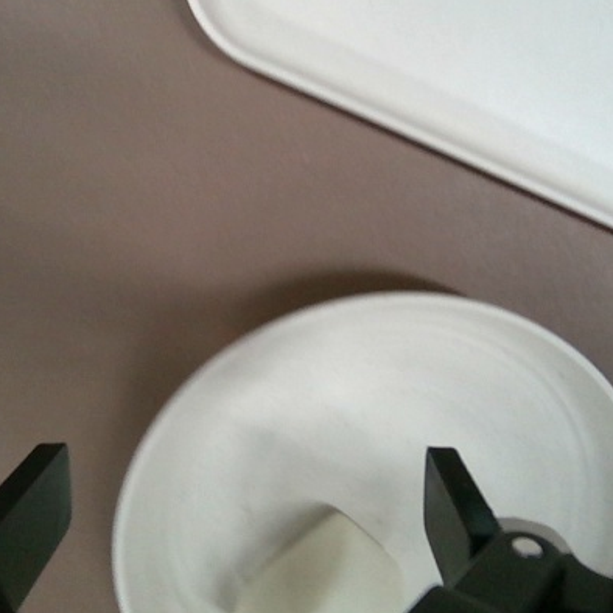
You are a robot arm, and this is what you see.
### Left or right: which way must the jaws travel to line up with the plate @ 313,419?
Right

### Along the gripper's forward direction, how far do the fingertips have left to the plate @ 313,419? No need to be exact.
63 mm

